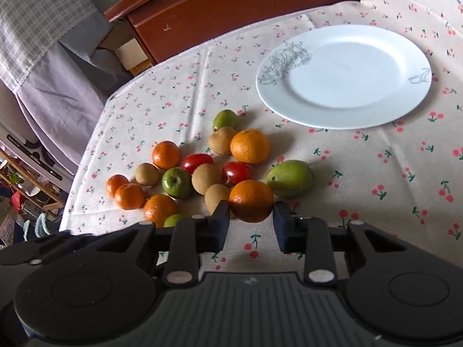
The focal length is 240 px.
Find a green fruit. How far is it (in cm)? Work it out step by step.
Position in the image: (289, 178)
Opposite edges: (281, 162), (297, 195)
Size in pixels = sqrt((297 - 281)^2 + (195 - 162)^2) = 37 px
Physical size ≈ 2.7 cm
Depth = focal length * physical size / size in pixels = 240 * 2.7 / 37 = 17.5 cm
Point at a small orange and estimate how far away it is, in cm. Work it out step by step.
Position in the image: (250, 200)
Opposite edges: (245, 221), (257, 180)
Size in pixels = sqrt((257 - 245)^2 + (221 - 180)^2) = 43 px
Physical size ≈ 2.5 cm
Depth = focal length * physical size / size in pixels = 240 * 2.5 / 43 = 14.0 cm
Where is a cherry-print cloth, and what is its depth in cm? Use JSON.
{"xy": [428, 176], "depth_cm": 14.6}
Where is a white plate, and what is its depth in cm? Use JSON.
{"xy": [336, 77], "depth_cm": 24.8}
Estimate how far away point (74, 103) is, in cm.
52.5
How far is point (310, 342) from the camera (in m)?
0.035
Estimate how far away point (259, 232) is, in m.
0.174
